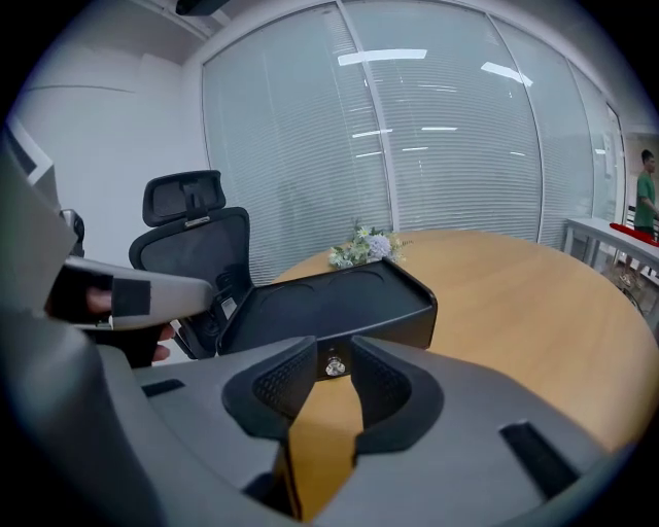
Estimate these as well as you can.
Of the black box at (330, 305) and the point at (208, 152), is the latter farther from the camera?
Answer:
Yep
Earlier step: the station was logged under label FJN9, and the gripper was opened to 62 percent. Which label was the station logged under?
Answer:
The station was logged under label FJN9.
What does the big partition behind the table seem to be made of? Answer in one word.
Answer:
Glass
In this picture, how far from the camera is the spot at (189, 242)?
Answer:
Around 43.2 cm
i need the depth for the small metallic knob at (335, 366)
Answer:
Around 13.5 cm
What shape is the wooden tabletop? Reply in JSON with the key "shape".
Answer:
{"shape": "round"}
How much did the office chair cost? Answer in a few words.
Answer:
Can't tell from the photo.
